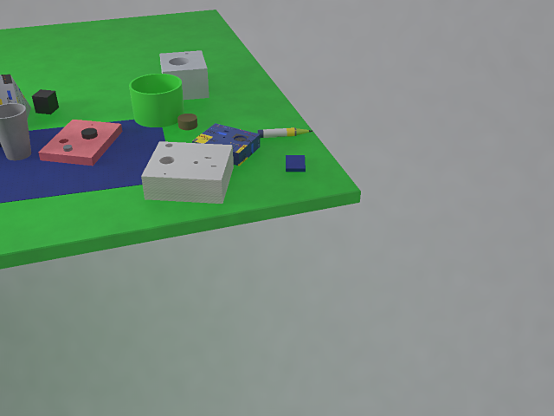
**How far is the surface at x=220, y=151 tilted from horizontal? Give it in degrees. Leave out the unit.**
0

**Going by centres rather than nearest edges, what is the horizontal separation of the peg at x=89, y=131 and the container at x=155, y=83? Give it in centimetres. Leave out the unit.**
18

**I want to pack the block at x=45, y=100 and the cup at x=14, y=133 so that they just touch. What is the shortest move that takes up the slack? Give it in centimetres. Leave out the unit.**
16

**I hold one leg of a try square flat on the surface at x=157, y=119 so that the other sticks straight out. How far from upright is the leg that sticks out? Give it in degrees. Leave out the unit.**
89

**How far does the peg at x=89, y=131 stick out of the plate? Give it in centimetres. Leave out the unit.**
1

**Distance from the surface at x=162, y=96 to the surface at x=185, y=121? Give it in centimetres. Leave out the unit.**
7

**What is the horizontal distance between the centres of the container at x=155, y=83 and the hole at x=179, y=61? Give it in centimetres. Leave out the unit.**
15

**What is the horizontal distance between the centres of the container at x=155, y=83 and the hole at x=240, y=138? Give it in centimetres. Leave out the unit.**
25

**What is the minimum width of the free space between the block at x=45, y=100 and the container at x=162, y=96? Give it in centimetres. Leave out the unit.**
19

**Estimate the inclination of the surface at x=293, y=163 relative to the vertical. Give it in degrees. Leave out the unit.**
90

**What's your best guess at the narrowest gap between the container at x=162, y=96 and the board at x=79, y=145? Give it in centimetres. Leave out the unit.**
4

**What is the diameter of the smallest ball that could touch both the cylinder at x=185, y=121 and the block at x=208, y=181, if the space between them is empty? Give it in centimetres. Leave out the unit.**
15

